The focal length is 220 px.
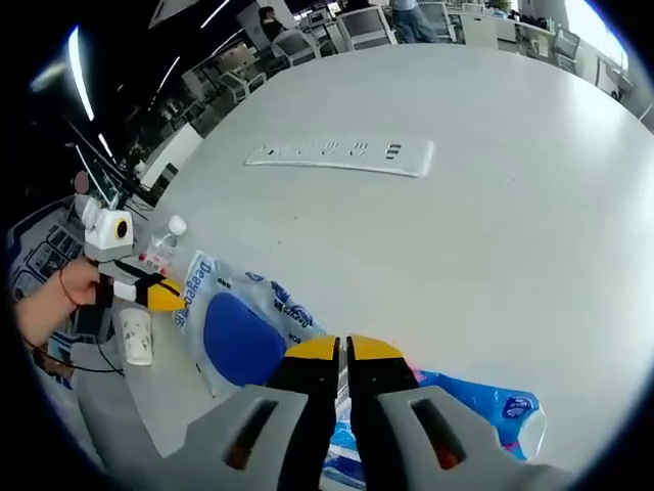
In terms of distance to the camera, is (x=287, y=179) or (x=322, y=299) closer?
(x=322, y=299)

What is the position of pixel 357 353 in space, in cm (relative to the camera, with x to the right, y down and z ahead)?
(0.8, 4.9, 8.3)

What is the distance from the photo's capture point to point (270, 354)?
0.147 metres

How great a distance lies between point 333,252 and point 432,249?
8.3 centimetres

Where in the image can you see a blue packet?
[480,409]

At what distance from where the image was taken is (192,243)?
0.947 ft

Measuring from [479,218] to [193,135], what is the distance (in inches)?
88.22

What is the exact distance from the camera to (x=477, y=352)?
10.8 centimetres

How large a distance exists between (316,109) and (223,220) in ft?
0.832

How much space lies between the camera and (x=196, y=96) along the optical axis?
3286 mm

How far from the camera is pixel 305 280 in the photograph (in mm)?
184

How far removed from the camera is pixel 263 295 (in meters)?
0.186

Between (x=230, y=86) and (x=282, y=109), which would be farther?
(x=230, y=86)

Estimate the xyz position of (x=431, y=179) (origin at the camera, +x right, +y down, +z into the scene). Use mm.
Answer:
(87, -55, 186)

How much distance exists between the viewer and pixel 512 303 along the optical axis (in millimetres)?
112

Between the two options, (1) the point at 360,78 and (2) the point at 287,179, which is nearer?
(2) the point at 287,179

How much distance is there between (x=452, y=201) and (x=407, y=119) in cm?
14.5

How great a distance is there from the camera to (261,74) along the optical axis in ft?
7.245
